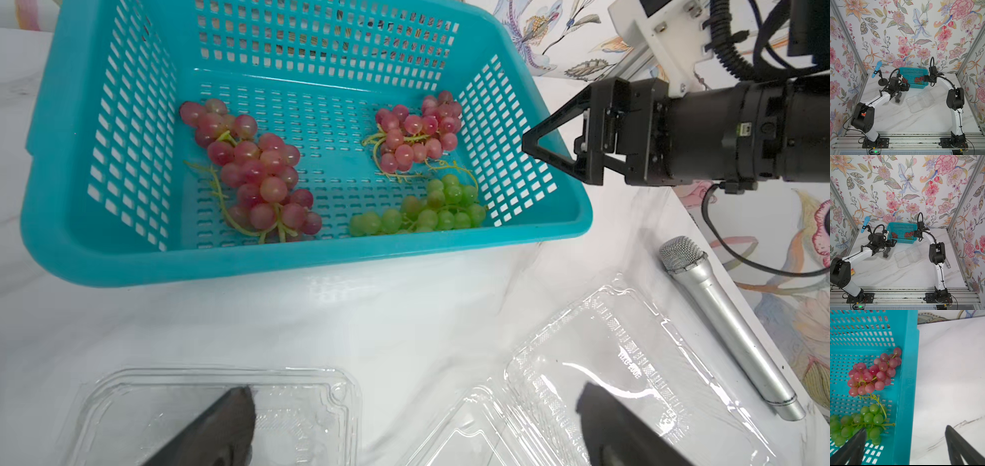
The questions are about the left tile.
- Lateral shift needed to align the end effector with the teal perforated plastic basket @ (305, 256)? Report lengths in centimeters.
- left by 5.9 centimetres
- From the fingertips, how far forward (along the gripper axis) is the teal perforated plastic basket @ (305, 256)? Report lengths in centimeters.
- 8.5 centimetres
